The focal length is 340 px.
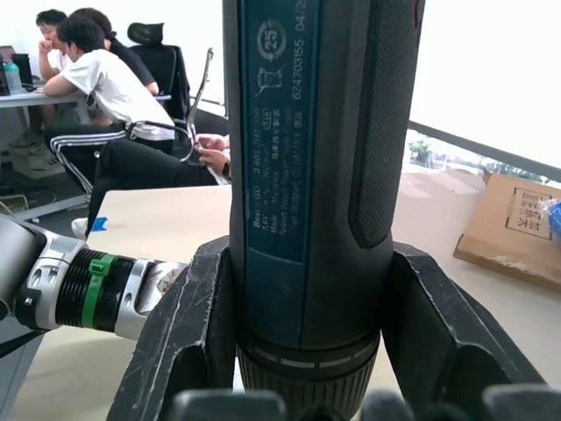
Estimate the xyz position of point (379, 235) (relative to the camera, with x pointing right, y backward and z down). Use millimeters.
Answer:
(20, -67, 5)

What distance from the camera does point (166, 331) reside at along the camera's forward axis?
0.196 ft

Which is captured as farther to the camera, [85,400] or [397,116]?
[85,400]

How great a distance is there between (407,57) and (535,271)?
49.4 cm

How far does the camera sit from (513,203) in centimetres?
60.7

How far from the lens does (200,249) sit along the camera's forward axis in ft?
0.270

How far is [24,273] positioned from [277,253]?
0.790ft

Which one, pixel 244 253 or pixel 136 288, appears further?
pixel 136 288

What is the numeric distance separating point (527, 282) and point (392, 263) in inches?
18.63

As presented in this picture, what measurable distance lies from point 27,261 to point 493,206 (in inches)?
25.68

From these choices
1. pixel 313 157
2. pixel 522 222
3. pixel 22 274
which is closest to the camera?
pixel 313 157

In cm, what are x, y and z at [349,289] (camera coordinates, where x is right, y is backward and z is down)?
(1.4, -6.9, 1.6)

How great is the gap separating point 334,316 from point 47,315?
234 mm

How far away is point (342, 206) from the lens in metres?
0.062

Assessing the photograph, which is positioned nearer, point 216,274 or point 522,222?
point 216,274

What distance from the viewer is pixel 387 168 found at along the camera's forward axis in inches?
2.46

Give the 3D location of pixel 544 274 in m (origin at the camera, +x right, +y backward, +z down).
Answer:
(0.334, -0.429, 0.084)

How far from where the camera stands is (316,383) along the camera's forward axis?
0.076m

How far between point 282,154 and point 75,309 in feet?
0.760

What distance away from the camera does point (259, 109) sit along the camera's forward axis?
6.1 centimetres

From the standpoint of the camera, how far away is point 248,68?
2.36 inches

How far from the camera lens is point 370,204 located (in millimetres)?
63

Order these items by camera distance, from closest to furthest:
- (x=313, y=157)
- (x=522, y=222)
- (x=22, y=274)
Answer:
(x=313, y=157) < (x=22, y=274) < (x=522, y=222)
